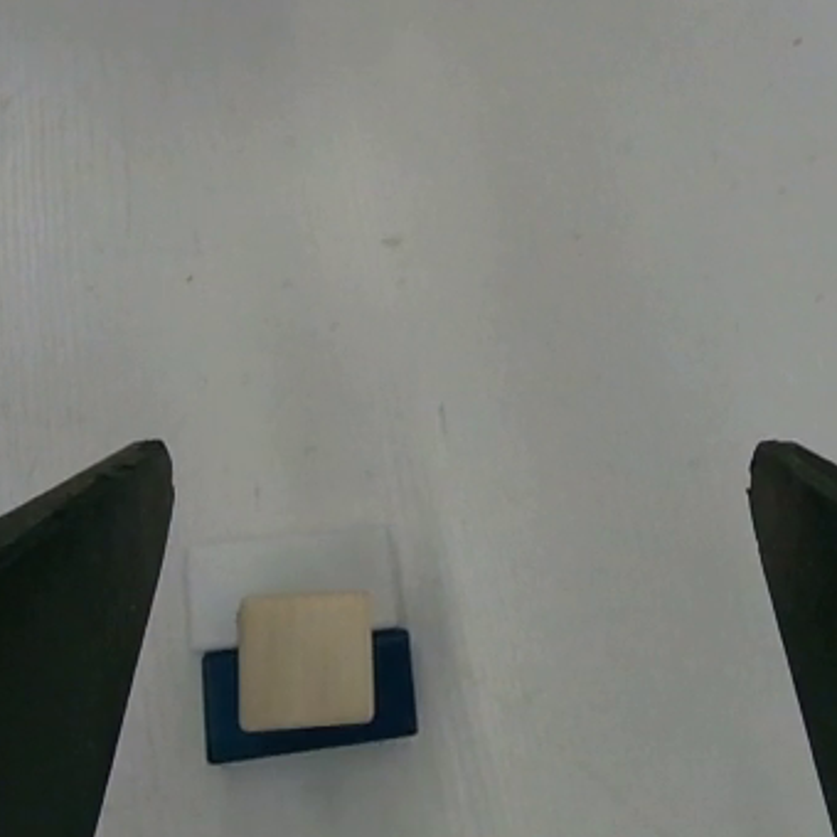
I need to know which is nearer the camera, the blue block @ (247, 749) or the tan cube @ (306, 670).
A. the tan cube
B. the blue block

A

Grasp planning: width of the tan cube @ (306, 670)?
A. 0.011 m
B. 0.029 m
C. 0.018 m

B

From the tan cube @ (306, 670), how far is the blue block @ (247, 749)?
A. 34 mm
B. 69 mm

B

